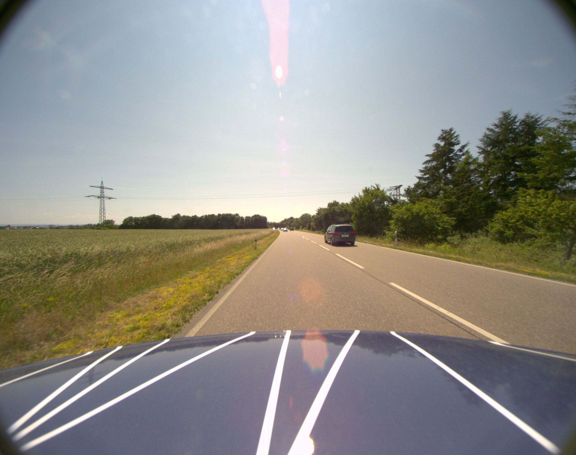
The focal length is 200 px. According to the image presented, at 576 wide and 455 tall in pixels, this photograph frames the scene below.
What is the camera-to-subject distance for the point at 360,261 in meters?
9.47

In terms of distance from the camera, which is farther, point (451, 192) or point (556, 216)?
point (451, 192)

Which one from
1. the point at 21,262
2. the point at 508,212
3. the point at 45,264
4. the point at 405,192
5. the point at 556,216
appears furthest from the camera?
the point at 405,192

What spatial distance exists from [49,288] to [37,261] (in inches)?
54.5

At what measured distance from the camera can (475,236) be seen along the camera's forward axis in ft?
63.5

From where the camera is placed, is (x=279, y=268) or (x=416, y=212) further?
(x=416, y=212)

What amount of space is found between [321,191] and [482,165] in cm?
2349

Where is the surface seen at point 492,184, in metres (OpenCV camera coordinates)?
(19.67, -4.36, 19.57)

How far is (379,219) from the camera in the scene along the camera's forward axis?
85.3ft

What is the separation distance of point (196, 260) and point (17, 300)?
665 centimetres

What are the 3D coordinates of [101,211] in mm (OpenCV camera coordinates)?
(-51490, -5090, 55427)

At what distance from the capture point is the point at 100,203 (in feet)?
181

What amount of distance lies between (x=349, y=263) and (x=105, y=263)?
9820 millimetres

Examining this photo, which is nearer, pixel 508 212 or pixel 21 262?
pixel 21 262

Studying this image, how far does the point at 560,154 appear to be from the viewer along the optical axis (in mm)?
14288

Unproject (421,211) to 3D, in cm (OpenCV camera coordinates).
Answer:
(1177, -160, 1794)

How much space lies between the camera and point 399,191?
38.1 metres

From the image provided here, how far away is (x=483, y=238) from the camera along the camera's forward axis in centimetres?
1668

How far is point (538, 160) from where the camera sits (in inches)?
628

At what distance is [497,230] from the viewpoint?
14725 mm

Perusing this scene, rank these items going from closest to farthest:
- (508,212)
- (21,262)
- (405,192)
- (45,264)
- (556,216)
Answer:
(21,262)
(45,264)
(556,216)
(508,212)
(405,192)

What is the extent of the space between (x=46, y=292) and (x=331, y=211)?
43.6m

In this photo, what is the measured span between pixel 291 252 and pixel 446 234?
14687mm
